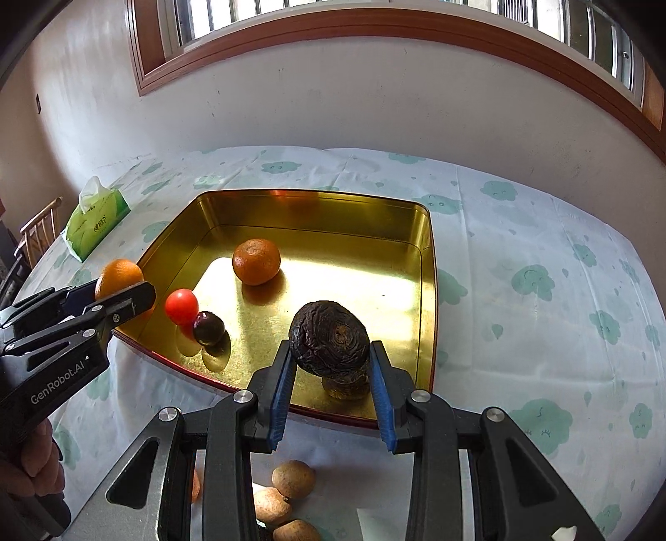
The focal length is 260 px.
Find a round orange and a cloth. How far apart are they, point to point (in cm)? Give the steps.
Round orange: at (255, 260), depth ≈ 20.0 cm
Cloth: at (528, 295), depth ≈ 19.3 cm
Gap across the image ≈ 25.2 cm
Depth gap = 20.0 − 19.3 = 0.7 cm
Straight-line distance = √(gap across the image² + depth gap²) = √(25.2² + 0.7²) = 25.2 cm
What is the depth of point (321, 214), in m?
0.24
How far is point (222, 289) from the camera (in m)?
0.22
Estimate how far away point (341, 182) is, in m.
0.33
